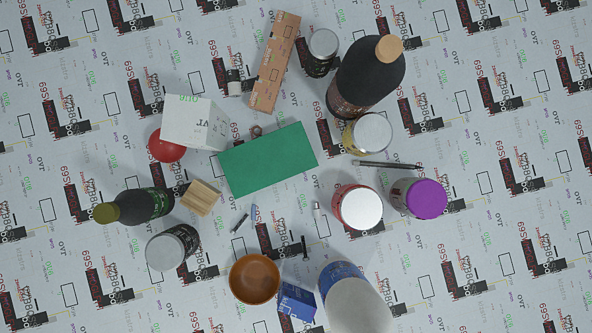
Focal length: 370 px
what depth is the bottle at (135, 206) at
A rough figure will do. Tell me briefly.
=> Approximately 573 mm.
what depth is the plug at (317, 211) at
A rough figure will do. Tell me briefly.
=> Approximately 734 mm.
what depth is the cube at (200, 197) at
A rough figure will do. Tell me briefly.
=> Approximately 692 mm.
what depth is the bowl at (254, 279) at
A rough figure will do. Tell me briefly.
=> Approximately 740 mm.
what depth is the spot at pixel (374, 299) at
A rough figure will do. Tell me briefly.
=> Approximately 510 mm.
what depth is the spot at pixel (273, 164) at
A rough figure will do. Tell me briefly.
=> Approximately 710 mm.
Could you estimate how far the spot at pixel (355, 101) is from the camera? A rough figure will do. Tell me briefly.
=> About 576 mm from the camera.
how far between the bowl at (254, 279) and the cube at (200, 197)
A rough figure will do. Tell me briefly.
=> Just about 196 mm.
